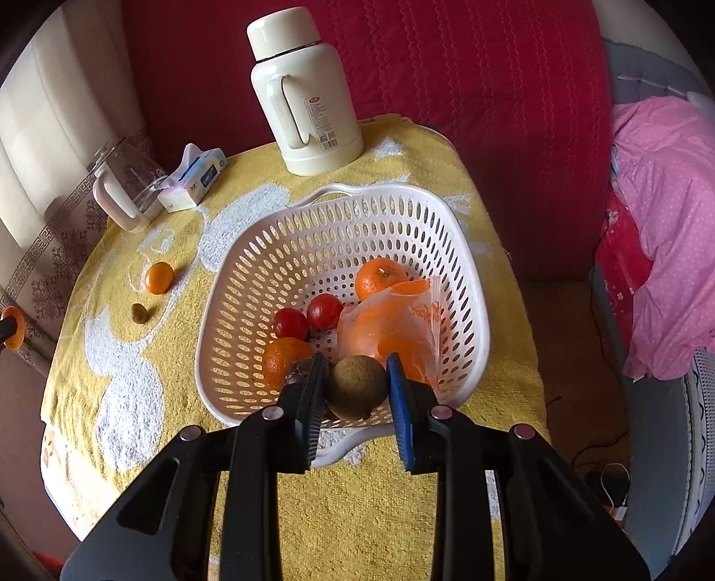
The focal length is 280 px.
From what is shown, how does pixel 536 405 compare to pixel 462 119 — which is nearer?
pixel 536 405

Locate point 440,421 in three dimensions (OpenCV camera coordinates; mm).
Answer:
(26, 38, 72)

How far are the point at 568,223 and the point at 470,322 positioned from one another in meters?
0.97

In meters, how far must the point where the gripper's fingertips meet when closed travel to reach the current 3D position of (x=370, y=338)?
0.03

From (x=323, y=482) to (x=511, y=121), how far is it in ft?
3.01

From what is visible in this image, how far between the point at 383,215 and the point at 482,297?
10.9cm

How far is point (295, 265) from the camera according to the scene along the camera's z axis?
233mm

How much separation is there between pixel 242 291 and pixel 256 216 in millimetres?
161

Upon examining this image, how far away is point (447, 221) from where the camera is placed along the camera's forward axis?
15.8 centimetres

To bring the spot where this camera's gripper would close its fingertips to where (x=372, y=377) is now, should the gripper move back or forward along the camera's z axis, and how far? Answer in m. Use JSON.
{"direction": "back", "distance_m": 0.025}

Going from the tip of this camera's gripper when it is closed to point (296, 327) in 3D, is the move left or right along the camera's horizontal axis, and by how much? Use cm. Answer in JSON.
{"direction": "left", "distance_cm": 4.3}

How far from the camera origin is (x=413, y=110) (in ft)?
2.18

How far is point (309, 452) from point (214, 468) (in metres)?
0.03

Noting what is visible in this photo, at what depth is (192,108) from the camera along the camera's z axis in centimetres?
71.6

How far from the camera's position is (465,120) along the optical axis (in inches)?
25.31

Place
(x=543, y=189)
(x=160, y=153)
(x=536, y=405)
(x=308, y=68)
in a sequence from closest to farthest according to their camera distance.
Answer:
(x=536, y=405)
(x=308, y=68)
(x=543, y=189)
(x=160, y=153)

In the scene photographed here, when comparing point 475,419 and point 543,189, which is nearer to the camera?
point 475,419

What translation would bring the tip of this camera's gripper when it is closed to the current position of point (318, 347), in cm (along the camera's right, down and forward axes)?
(-2.8, 0.5, 7.6)

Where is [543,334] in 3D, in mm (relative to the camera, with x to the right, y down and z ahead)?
(689, 149, 821)

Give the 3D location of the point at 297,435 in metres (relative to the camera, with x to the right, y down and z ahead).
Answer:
(-0.017, 0.042, 0.073)

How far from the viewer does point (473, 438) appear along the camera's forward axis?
0.208 feet

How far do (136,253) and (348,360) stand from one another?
18.68 inches

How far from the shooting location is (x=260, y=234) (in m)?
0.21

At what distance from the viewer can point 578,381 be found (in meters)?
0.69

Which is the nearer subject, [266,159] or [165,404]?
[165,404]

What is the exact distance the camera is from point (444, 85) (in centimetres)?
59.0

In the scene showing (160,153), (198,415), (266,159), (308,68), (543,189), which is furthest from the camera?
(160,153)
